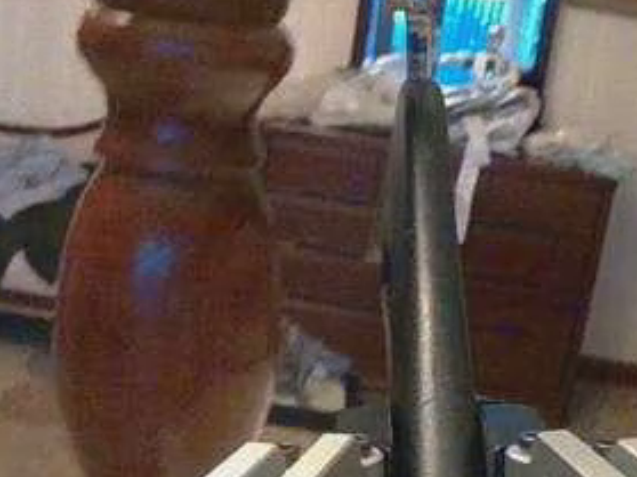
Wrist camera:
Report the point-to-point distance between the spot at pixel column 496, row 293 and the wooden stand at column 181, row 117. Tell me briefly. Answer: Approximately 2.72 metres.
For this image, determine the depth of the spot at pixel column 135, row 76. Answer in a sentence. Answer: I'd estimate 0.30 metres.
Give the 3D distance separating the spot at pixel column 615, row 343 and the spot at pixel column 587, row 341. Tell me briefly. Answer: Looks like 0.11 metres.
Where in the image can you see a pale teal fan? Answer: I can't spot any pale teal fan.
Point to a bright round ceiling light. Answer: No bright round ceiling light in view, so I can't say.
